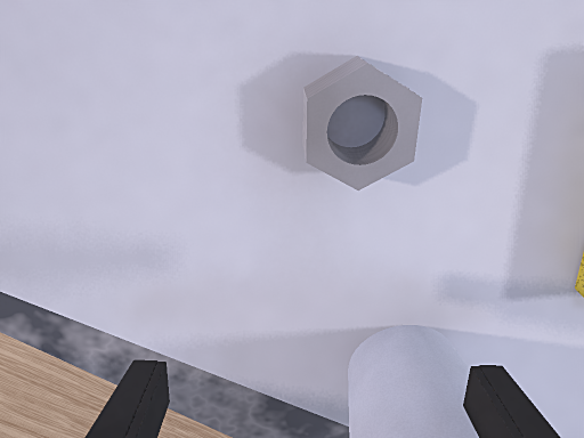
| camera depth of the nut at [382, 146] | 6.4 inches |
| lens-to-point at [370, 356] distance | 8.2 inches |
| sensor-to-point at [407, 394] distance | 6.9 inches |
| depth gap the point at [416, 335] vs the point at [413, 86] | 1.7 inches |
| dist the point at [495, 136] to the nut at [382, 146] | 2.0 inches |
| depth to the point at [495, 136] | 6.9 inches |
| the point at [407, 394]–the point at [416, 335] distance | 1.5 inches |
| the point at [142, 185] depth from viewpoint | 7.1 inches |
